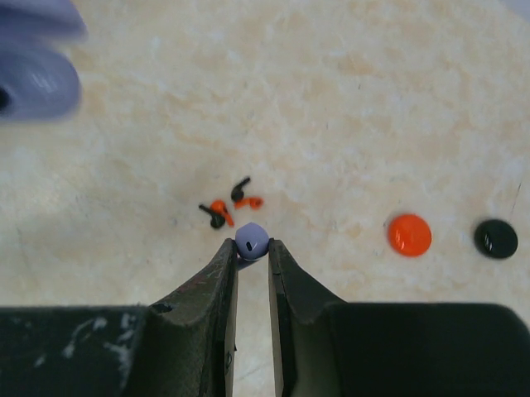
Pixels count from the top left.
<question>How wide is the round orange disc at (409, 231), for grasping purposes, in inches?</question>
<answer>1.8</answer>
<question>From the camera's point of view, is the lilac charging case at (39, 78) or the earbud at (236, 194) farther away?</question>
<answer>earbud</answer>
